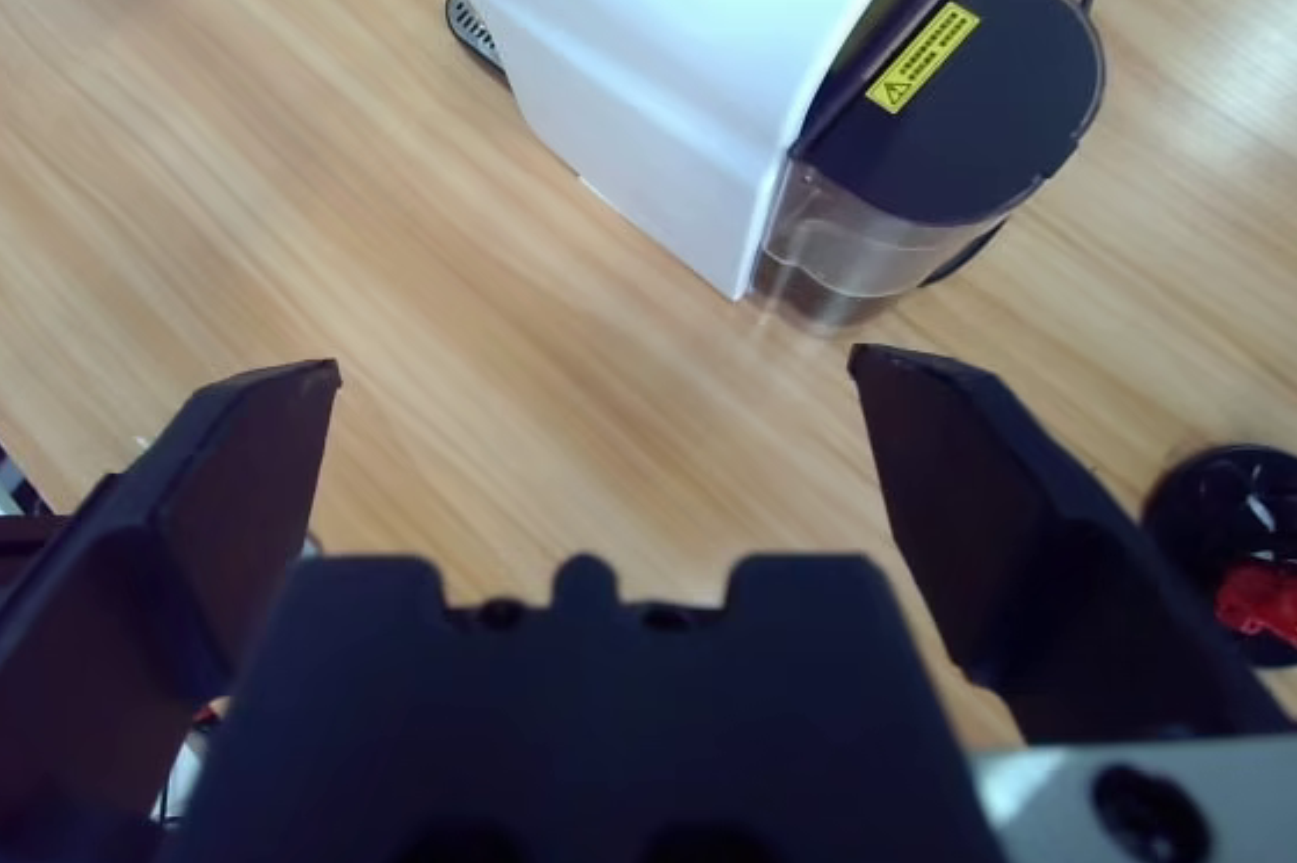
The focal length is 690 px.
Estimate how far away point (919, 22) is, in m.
0.236
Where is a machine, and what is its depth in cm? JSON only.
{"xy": [680, 15], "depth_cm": 22.5}
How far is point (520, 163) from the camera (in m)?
0.431
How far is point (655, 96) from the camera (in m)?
0.268
